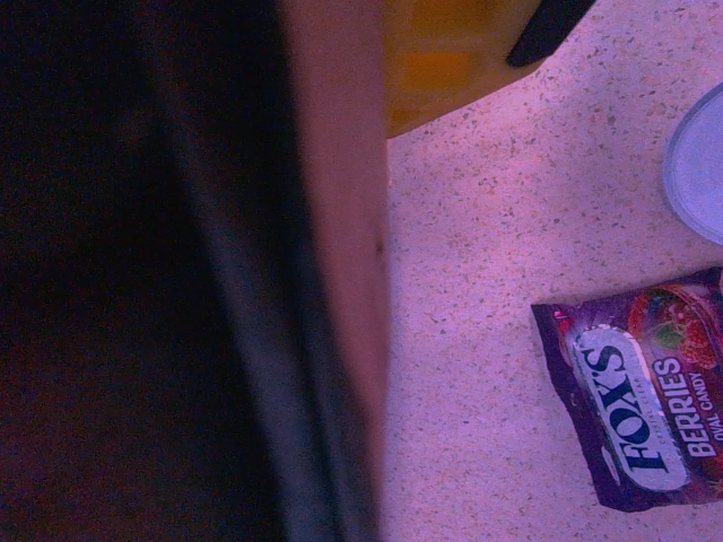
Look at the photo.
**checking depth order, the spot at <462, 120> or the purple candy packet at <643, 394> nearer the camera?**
The purple candy packet at <643, 394> is closest.

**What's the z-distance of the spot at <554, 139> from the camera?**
Somewhere near 26.4 cm.

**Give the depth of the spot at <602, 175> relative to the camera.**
25.4 cm, roughly.

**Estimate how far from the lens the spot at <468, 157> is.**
Estimated at 29.3 cm.

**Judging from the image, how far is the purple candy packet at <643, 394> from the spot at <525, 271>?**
roughly 9.5 cm

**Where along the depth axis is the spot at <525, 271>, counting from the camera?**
That's 28.5 cm.

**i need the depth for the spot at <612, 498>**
Roughly 27.0 cm.

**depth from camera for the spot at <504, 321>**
29.8 cm from the camera.

